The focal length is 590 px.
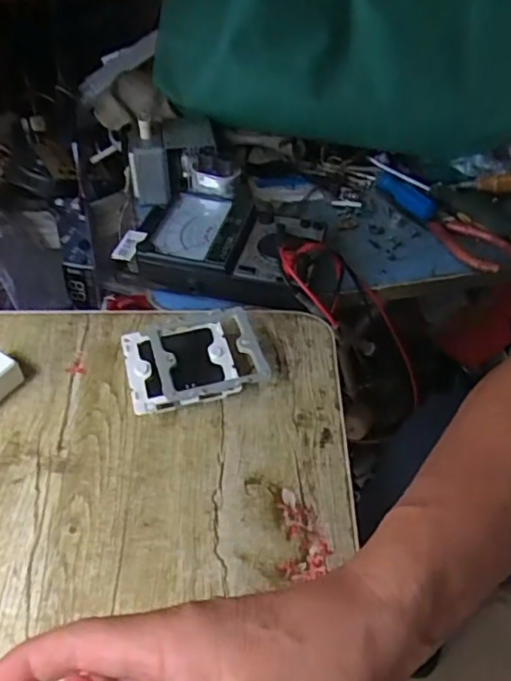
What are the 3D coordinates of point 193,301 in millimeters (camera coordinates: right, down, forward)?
(-60, -38, 574)

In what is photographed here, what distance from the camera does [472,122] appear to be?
0.875 m

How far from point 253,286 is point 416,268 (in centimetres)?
18.5

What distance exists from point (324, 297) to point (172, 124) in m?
0.280

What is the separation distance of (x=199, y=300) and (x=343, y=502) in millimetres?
250

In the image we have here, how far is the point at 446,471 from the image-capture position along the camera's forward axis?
297 mm

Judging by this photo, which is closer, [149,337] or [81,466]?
[81,466]

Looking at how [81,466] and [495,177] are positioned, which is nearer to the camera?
[81,466]

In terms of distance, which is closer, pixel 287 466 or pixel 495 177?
pixel 287 466

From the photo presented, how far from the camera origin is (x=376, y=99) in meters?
0.725

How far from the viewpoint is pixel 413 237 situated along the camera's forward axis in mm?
652

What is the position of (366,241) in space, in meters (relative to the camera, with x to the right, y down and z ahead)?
(0.123, -0.109, 0.645)

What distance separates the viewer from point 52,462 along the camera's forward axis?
0.441 m

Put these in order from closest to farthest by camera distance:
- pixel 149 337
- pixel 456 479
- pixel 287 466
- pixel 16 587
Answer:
pixel 456 479 → pixel 16 587 → pixel 287 466 → pixel 149 337

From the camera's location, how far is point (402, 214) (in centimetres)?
68.0

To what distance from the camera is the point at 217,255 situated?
1.795 ft

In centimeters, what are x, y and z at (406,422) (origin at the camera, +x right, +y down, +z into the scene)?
(22.5, 12.3, 87.1)

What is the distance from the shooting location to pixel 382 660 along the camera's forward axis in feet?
0.741

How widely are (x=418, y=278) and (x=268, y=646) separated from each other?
1.477ft

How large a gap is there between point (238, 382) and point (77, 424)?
0.133 meters

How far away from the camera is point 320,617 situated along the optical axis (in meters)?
0.231

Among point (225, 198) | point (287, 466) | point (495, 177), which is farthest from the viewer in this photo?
point (495, 177)

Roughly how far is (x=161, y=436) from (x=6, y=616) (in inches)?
6.11
